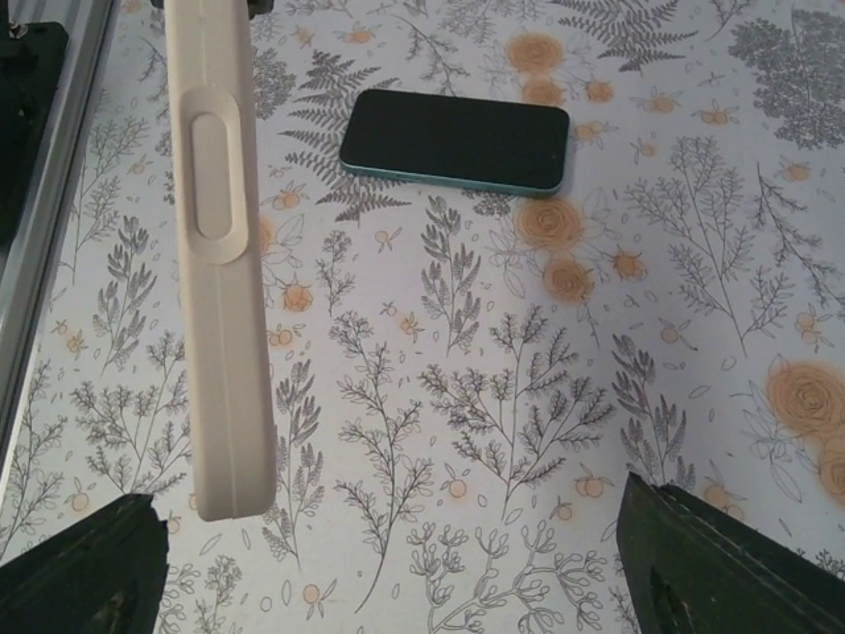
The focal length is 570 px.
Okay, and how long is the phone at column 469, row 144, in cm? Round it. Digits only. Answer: 15
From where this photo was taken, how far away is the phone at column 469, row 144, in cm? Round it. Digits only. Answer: 37
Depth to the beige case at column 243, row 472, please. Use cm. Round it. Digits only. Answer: 8
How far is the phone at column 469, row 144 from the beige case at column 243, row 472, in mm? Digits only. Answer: 330
